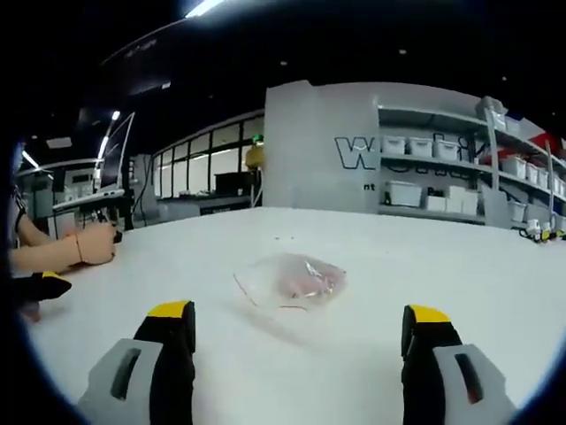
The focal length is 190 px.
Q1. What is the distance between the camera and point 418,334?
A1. 62 mm

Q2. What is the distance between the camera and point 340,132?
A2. 2392 mm

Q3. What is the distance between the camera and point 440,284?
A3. 191 mm

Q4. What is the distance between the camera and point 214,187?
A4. 4016 mm

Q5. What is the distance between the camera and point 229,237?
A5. 434 mm

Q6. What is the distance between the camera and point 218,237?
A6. 426 mm

